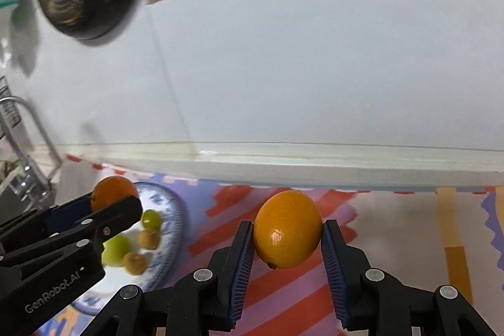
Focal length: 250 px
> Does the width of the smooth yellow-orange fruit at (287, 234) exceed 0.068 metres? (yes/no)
No.
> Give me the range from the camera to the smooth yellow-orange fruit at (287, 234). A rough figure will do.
10 centimetres.
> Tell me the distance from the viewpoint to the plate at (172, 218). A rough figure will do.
29 centimetres.
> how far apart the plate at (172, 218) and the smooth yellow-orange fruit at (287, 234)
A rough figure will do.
24 centimetres.
